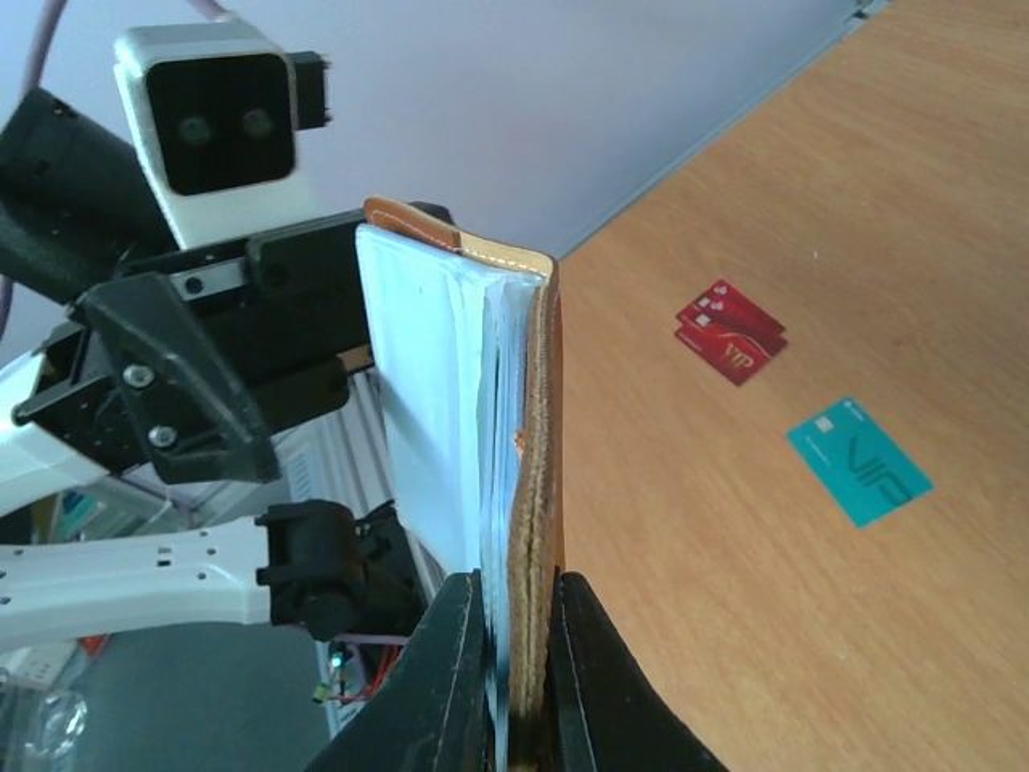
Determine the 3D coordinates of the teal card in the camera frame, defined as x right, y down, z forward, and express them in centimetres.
(23.9, 5.8, 42.5)
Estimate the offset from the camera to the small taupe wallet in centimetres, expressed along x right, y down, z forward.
(-1.6, -2.0, 13.4)
